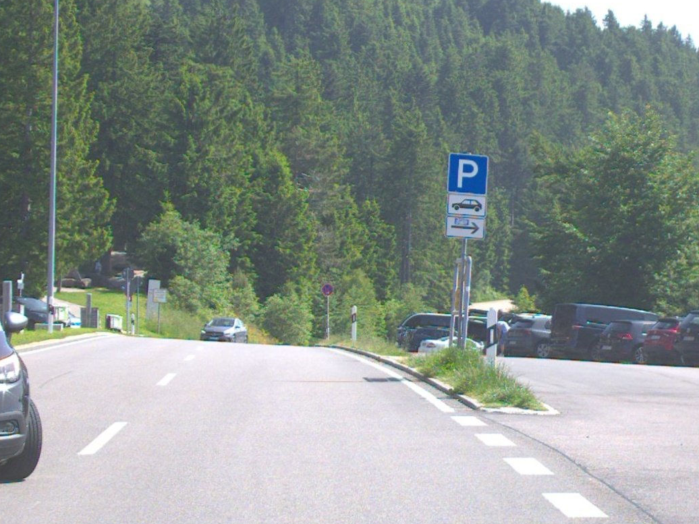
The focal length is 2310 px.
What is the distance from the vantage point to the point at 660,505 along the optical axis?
587 inches

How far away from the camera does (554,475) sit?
56.2 feet

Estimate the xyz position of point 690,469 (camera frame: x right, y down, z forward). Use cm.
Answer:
(267, 161, 1802)

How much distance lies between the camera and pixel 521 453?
63.1 ft

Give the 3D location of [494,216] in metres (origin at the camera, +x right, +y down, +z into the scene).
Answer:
(2.17, -0.67, 34.53)

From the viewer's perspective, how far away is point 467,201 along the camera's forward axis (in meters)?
34.1

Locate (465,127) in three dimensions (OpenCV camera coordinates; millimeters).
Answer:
(1734, -1992, 34524)

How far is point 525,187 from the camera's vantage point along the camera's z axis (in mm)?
34174

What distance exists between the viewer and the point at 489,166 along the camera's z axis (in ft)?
113

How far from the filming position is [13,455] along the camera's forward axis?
1593 centimetres

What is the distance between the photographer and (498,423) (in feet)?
75.9

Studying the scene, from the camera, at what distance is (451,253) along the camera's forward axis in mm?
34358
